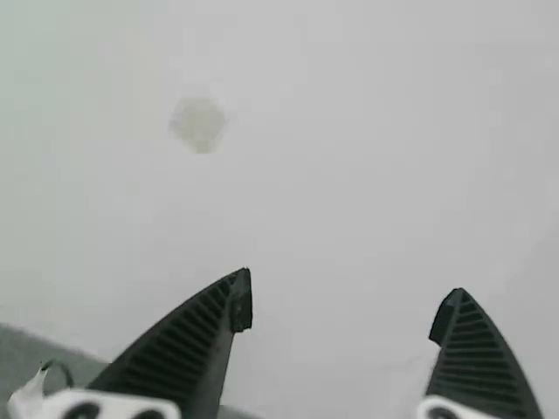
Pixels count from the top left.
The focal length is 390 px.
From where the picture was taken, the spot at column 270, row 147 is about 18.7 inches away.
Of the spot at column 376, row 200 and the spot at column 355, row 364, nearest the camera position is the spot at column 376, row 200.
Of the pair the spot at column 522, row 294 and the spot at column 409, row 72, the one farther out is the spot at column 522, row 294.
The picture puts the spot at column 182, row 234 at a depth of 20.4 inches.
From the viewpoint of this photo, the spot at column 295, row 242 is 20.9 inches away.
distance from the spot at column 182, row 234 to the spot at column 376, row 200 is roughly 10.2 inches
